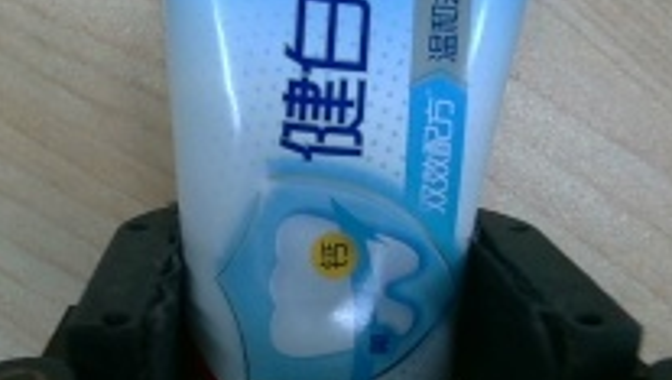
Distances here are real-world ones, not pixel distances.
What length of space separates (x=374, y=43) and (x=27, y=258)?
0.218 feet

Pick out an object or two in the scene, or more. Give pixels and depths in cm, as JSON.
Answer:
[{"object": "toothpaste tube", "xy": [339, 121], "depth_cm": 7.7}]

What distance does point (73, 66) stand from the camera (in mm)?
105

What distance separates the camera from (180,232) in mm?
82

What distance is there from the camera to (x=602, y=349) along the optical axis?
0.069 m

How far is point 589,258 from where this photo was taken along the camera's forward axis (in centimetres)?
11.9

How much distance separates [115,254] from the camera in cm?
8.0

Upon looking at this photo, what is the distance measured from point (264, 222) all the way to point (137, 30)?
4.7cm

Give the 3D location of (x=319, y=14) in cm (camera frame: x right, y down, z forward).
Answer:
(-0.2, -1.9, 7.7)

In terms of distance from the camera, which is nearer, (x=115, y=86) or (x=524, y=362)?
(x=524, y=362)

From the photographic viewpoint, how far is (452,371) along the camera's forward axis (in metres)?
0.086

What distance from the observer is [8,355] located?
4.29 inches

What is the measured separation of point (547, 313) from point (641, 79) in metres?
0.058

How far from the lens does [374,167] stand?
7.8 centimetres

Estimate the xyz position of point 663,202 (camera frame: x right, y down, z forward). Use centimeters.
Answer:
(5.2, 0.2, 11.9)

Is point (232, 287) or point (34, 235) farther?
point (34, 235)

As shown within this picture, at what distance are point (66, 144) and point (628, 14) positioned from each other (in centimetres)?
8.9
